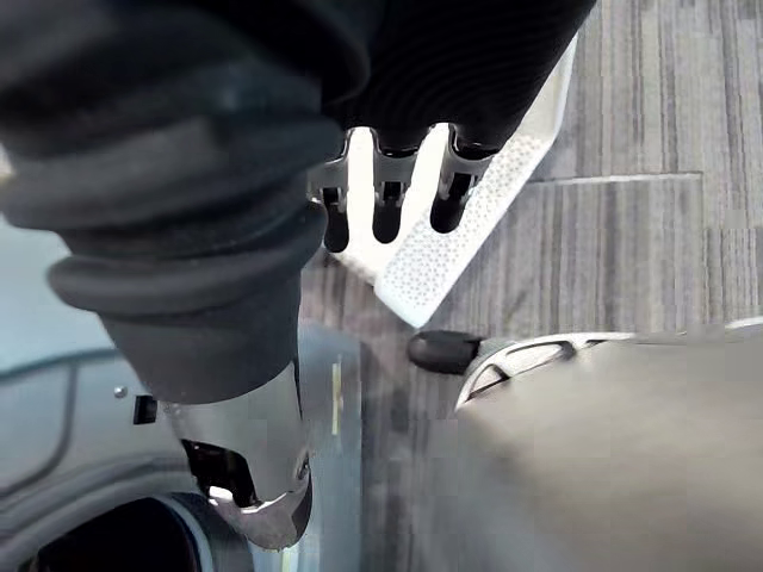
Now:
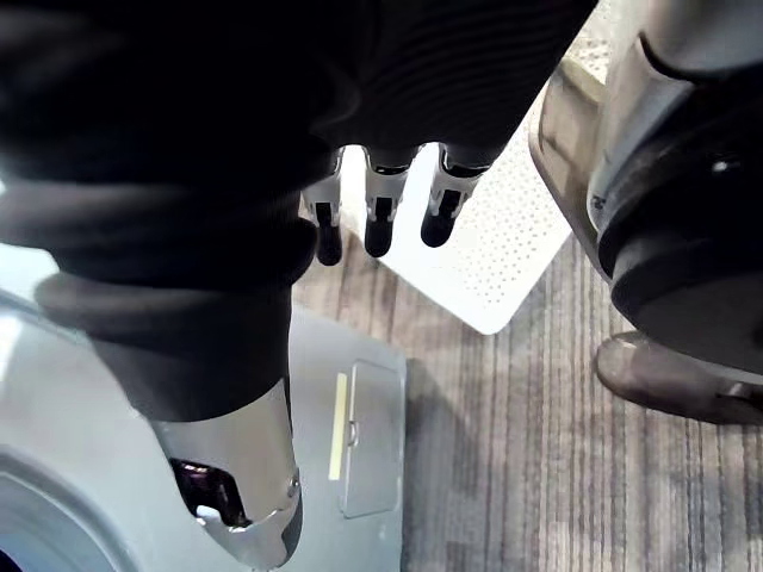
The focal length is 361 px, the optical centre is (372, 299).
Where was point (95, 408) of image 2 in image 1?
hidden
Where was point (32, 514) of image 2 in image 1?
hidden
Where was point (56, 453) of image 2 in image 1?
hidden
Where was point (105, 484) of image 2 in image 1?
hidden
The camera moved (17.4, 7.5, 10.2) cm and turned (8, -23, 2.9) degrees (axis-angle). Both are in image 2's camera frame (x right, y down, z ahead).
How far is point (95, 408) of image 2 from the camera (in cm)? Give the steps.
Same point in image 1: hidden, so can't triangulate
Depth by eye ≈ 21.3 cm
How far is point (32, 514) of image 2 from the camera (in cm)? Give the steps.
Same point in image 1: hidden, so can't triangulate
Depth by eye ≈ 18.5 cm
